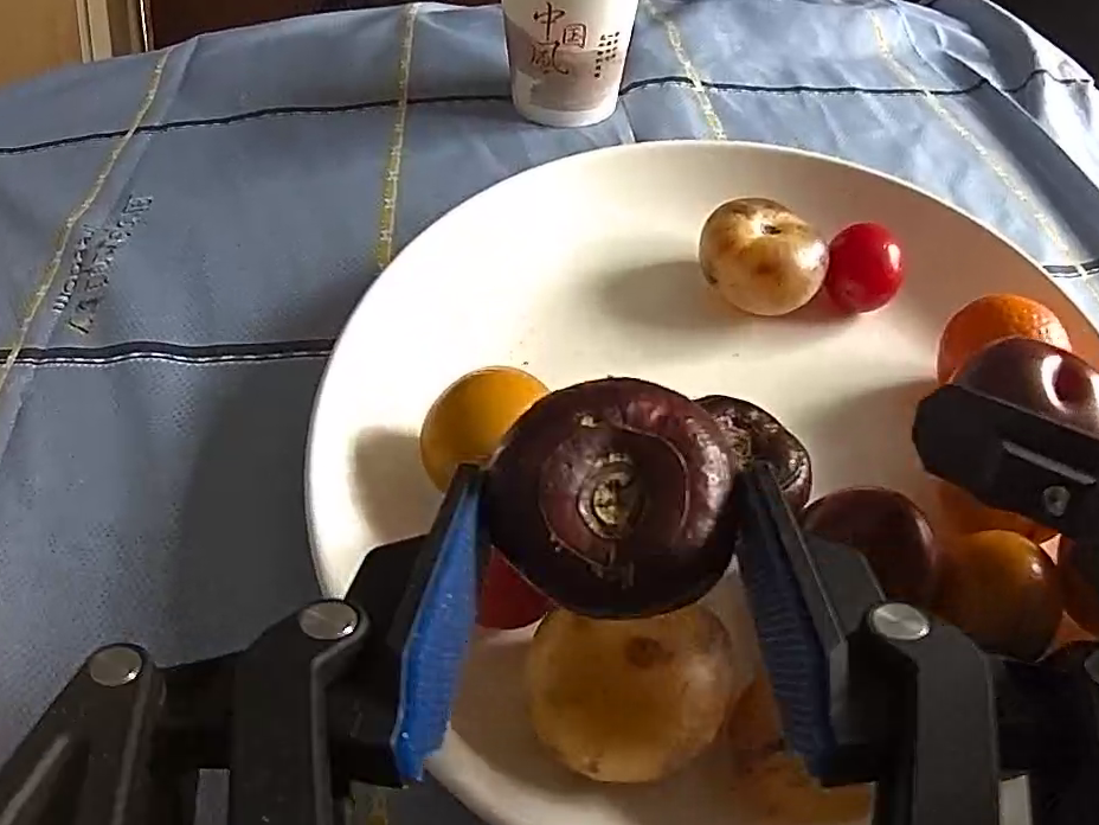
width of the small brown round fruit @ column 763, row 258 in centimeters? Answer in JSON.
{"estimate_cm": 4.3}

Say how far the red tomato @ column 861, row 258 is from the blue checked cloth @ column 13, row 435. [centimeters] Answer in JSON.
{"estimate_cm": 30.7}

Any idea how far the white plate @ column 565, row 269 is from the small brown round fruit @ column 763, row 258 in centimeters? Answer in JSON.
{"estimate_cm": 6.7}

